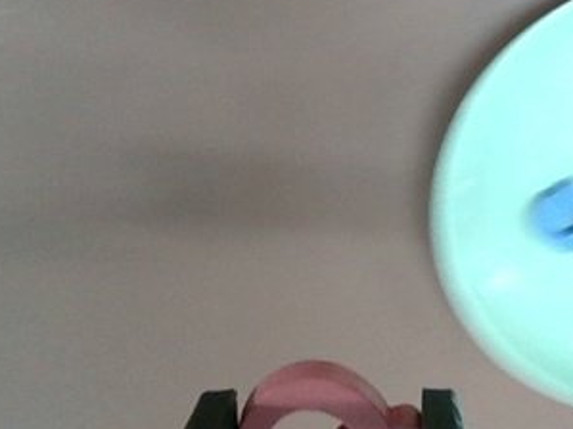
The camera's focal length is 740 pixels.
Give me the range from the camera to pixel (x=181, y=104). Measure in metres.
around 0.335 m
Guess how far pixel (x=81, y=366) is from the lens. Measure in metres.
around 0.394 m
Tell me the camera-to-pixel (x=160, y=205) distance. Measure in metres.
around 0.355 m
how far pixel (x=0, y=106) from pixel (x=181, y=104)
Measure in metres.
around 0.083 m
